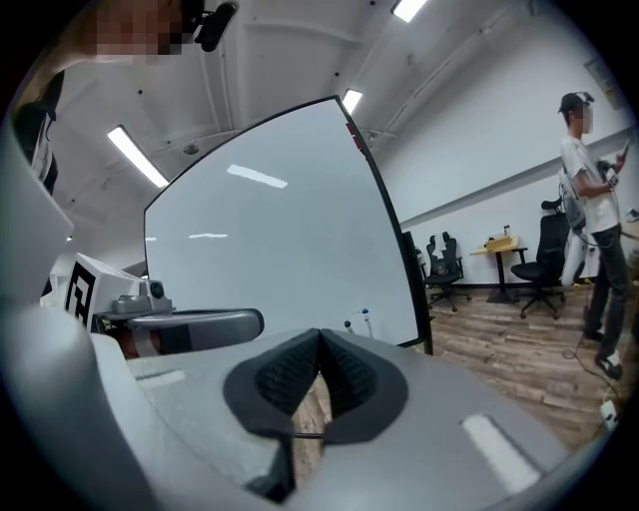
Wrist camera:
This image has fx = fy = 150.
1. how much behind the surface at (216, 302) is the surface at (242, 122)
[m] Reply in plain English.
Just about 1.16 m.
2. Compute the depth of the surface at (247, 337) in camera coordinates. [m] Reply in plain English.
It's roughly 0.10 m from the lens.
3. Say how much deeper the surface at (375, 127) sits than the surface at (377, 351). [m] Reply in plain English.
2.07 m farther.
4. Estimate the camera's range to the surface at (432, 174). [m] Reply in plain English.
2.01 m from the camera.
